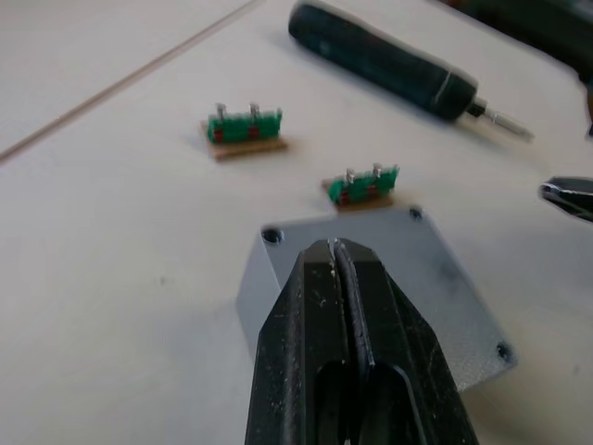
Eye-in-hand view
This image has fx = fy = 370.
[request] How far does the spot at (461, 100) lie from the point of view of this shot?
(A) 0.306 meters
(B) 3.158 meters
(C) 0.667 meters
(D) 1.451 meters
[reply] (A) 0.306 meters
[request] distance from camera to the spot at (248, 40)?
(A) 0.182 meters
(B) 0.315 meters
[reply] (B) 0.315 meters
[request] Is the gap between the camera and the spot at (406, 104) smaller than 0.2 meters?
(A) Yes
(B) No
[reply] (B) No
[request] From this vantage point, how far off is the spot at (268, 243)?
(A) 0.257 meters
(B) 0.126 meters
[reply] (B) 0.126 meters
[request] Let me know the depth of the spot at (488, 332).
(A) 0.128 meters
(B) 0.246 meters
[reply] (A) 0.128 meters
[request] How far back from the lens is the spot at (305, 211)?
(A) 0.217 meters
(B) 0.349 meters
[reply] (A) 0.217 meters
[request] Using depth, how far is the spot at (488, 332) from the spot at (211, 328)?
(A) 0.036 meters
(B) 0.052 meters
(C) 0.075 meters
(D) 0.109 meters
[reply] (D) 0.109 meters
